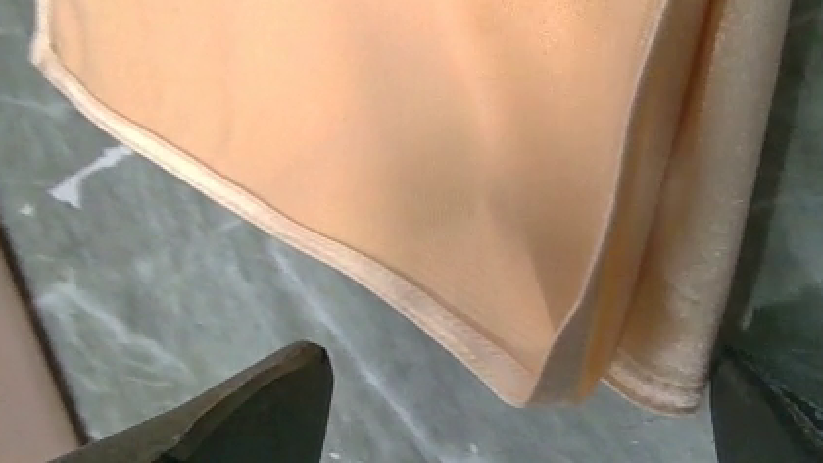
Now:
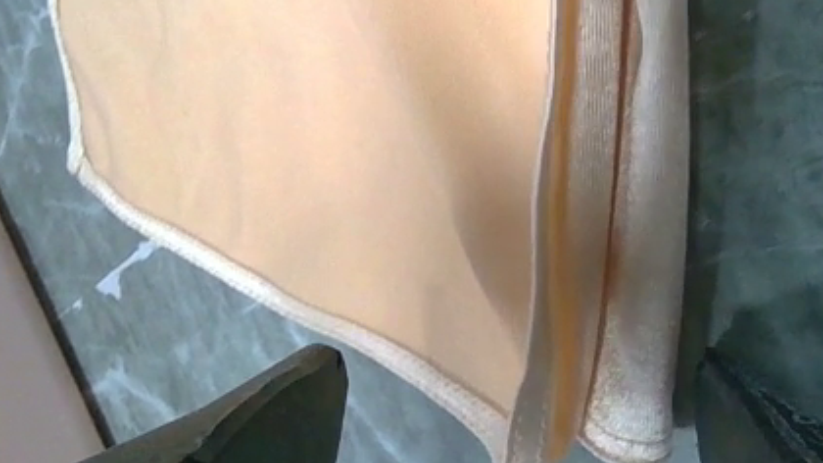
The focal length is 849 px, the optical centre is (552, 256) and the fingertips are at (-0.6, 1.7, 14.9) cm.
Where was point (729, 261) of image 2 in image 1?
[781, 208]
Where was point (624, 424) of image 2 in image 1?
[659, 365]
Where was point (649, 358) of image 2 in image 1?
[701, 299]
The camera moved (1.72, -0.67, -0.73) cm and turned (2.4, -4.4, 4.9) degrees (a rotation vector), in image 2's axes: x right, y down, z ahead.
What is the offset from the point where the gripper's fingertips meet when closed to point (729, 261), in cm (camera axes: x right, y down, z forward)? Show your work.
Same point in image 1: (781, 208)
Lens distortion: small
Without the rotation = (781, 208) rotated by (-2.4, 4.4, -4.9) degrees = (848, 220)
Shift in x = 848 − 729 = 119 px
Pixels from centre = 848 − 552 = 296 px
Depth = (focal length × move right − pixels from centre × move ahead) / shift = (849 × 1.72 − 296 × (-0.73)) / 119 = (1460.28 − (-216.08)) / 119 = 1676.36 / 119 = 14.1 cm
Right of the camera = (x − centre x) × depth / focal length = (729 − 552) × 14.1 / 849 = 2.9 cm
Down from the camera = (y − centre y) × depth / focal length = (261 − 256) × 14.1 / 849 = 0.1 cm
From the fingertips = (right, down, depth) − fingertips = (2.9, 0.1, 14.1) − (-0.6, 1.7, 14.9) = (3.5, -1.6, -0.8) cm
Between the fingers? maybe
